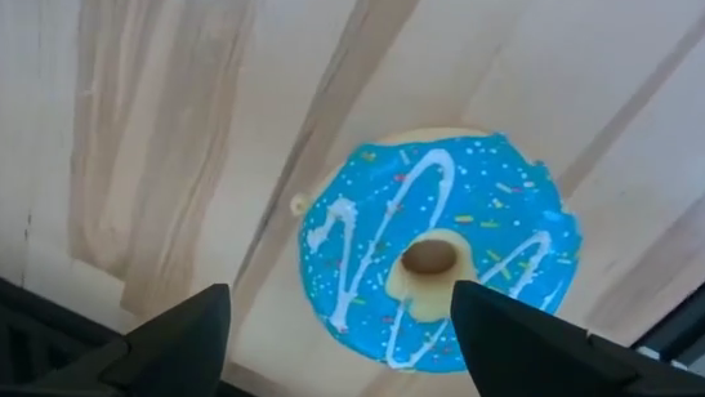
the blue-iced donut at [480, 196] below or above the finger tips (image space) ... Above
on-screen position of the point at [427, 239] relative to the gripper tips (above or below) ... Above
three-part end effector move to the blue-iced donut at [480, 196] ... Right by 0.034 meters; up by 0.026 meters; forward by 0.008 meters
